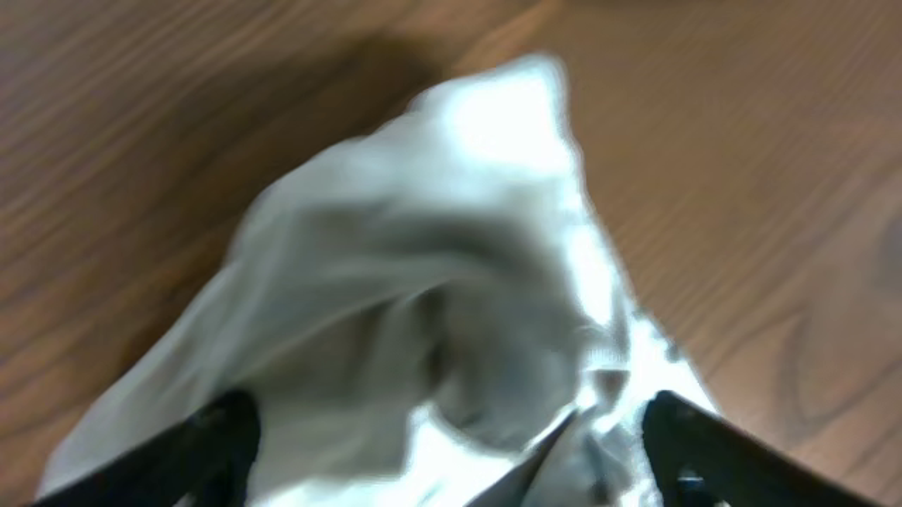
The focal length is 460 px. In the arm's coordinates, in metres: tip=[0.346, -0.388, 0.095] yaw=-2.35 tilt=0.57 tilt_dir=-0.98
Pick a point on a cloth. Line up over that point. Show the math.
Cloth: pixel (420, 318)
Going straight down, the gripper lands at: (421, 358)
Error right in the image ~ -0.004 m
Error up in the image ~ 0.018 m
Image right, in the arm's axes = (cos(yaw), sin(yaw)) = (cos(-2.35), sin(-2.35)) = (-0.703, -0.711)
Image up, in the arm's axes = (-sin(yaw), cos(yaw)) = (0.711, -0.703)
Move = error right * image right + error up * image up = -0.004 * (-0.703, -0.711) + 0.018 * (0.711, -0.703) = (0.016, -0.010) m
New position = tip + move = (0.346, -0.388) + (0.016, -0.010) = (0.362, -0.398) m
Distance to move = sqrt(0.016**2 + (-0.010)**2) = 0.019 m
Lined up already (within 0.02 m)? 0.019 < 0.02, so yes
